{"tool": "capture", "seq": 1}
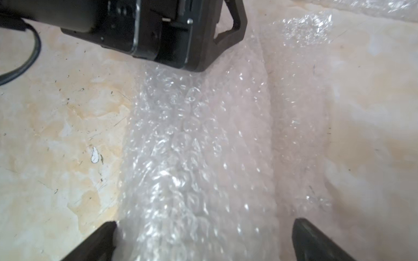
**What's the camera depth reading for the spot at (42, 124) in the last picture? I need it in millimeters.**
202 mm

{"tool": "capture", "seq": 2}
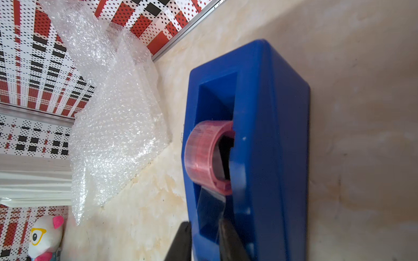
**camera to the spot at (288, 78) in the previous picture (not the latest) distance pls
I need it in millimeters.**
195 mm

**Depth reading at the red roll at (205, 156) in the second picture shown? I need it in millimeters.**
89 mm

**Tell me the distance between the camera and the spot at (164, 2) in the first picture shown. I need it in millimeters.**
91 mm

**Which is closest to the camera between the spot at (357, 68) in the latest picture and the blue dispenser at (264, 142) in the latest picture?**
the blue dispenser at (264, 142) in the latest picture

